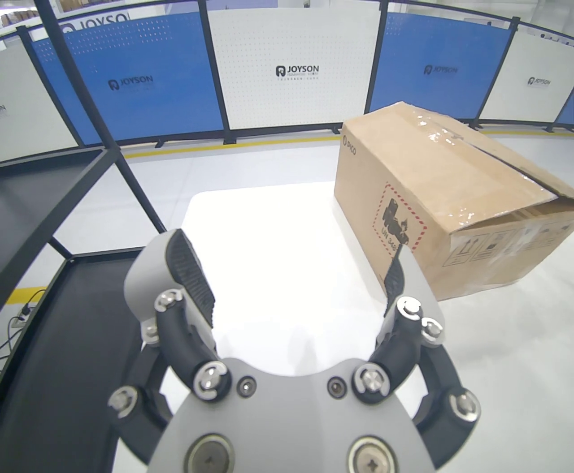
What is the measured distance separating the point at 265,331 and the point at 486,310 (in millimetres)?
325

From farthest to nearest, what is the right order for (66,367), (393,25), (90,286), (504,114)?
(504,114) > (393,25) > (90,286) > (66,367)

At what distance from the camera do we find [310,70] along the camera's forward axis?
1951 mm

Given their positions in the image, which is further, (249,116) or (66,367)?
(249,116)

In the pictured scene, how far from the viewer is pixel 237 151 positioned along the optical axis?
214.3 cm

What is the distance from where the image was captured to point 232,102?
2034mm

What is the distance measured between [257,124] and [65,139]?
6.137 ft

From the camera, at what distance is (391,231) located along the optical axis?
28.9 cm

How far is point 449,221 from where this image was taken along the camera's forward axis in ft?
0.673

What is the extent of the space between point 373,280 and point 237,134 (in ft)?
7.693

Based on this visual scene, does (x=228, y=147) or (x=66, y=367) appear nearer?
(x=66, y=367)

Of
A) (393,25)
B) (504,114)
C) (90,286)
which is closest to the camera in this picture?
(90,286)

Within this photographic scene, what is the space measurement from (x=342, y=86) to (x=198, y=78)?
1358 mm

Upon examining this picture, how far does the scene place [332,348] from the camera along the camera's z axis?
0.928 feet

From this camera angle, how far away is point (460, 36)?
184.5cm

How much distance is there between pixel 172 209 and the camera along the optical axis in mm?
1527

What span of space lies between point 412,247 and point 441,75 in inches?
113.61

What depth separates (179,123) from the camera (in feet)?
6.831

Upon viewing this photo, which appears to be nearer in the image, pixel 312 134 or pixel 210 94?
pixel 210 94

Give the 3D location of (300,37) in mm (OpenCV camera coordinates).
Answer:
(57, -1714, 1758)

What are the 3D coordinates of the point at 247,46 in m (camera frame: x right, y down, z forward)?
(-0.391, -1.624, 1.754)

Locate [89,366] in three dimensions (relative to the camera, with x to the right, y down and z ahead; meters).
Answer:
(-0.488, 0.310, 0.473)

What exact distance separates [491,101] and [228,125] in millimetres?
3075
